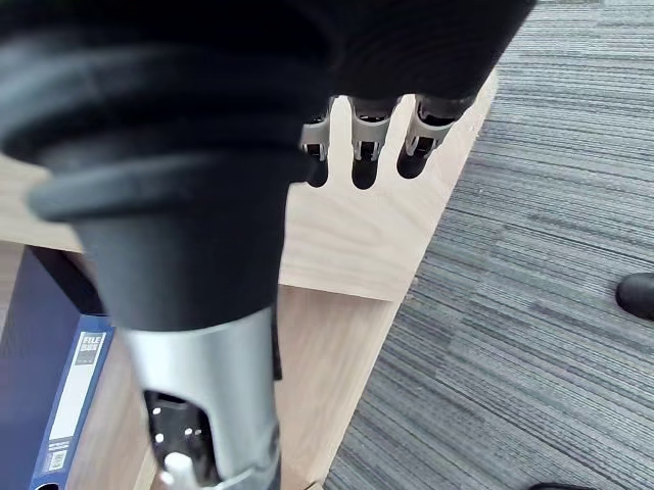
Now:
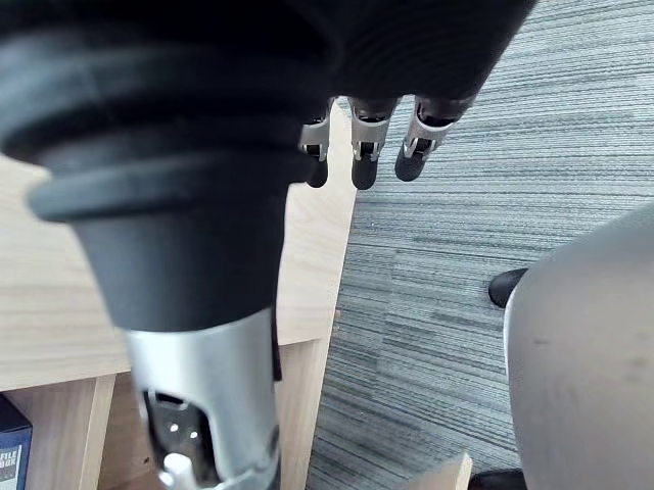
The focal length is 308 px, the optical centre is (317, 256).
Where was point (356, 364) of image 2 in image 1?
[423, 338]
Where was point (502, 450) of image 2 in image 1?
[578, 465]
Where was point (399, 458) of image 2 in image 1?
[452, 444]
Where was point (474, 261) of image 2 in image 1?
[602, 256]
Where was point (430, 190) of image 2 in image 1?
[565, 163]
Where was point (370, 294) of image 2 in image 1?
[459, 268]
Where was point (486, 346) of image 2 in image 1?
[591, 353]
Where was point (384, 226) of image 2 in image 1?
[495, 195]
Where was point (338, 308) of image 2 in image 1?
[417, 276]
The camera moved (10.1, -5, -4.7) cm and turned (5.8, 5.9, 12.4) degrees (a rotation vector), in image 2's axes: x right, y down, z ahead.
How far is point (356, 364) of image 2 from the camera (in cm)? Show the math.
Match in image 1: (423, 338)
Lens distortion: small
With the camera's turn undone = (423, 338) rotated by (-5.8, -5.9, -12.4) degrees = (410, 347)
Parallax in x = 410 - 356 = 54 px
Pixels from centre = 410 - 317 = 93 px
Depth = (focal length × move right - pixels from centre × move ahead) / parallax = (308 × 10.1 - 93 × (-4.7)) / 54 = (3110.8 - (-437.1)) / 54 = 3547.9 / 54 = 65.7 cm
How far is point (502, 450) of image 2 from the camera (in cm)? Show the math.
Match in image 1: (578, 465)
Lens distortion: too large to triangulate
Estimated depth ≈ 50.1 cm
